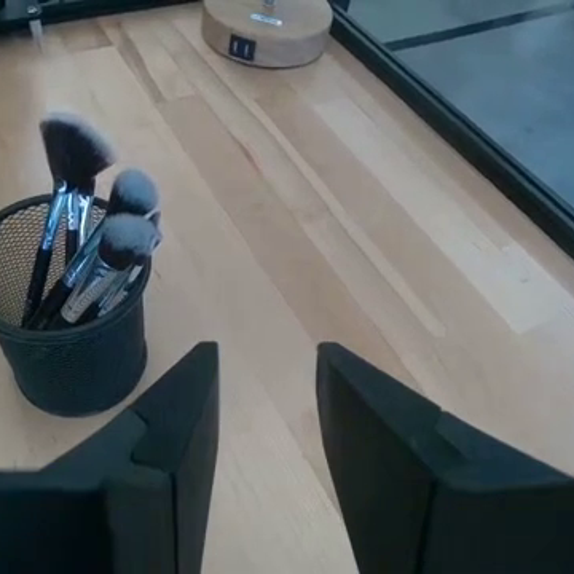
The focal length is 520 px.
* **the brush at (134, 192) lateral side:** Left
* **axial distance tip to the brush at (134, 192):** 14.8cm
